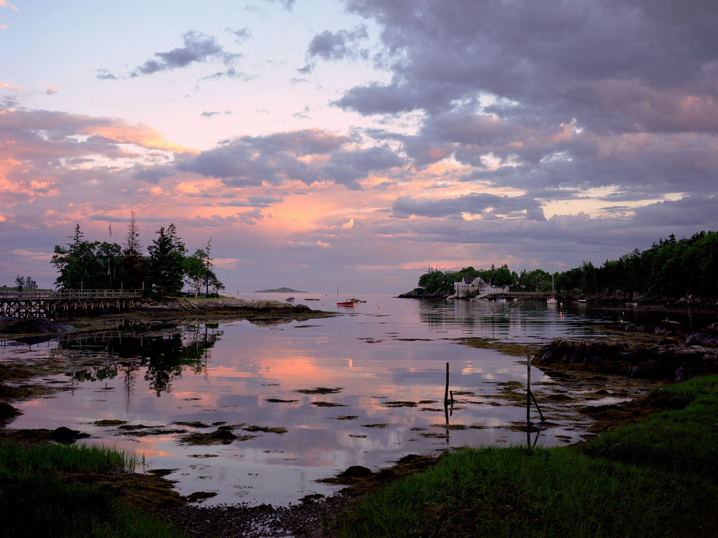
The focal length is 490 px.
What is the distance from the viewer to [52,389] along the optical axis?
88.6ft

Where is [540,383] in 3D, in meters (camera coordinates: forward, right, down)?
(30.98, 11.48, 7.27)

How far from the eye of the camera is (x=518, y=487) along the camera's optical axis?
445 inches

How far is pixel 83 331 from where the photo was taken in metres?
61.2

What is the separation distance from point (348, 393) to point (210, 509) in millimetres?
16972

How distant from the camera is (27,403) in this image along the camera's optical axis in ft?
77.6

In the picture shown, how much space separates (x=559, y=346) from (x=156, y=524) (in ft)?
116

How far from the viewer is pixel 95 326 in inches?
2652

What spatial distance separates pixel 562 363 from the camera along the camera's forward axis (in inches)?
1471

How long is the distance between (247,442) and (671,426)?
1512 centimetres

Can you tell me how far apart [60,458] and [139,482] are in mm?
2619

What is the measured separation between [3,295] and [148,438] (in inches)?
2567

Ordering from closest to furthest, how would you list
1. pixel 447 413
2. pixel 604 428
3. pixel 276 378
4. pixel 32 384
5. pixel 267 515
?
pixel 267 515 < pixel 604 428 < pixel 447 413 < pixel 32 384 < pixel 276 378

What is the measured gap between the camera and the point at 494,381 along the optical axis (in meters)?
32.0

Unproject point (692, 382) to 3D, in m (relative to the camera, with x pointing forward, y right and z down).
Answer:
(23.00, 15.64, 5.34)

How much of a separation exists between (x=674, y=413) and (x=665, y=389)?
4.08 meters

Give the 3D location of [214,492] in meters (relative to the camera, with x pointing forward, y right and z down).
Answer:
(13.23, -3.89, 6.05)

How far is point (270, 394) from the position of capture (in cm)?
2792

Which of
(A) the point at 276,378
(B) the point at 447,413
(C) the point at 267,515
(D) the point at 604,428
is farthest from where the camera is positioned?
(A) the point at 276,378

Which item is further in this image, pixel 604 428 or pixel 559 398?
pixel 559 398

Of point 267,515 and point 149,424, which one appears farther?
point 149,424

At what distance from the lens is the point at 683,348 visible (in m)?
31.6

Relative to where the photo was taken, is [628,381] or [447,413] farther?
[628,381]
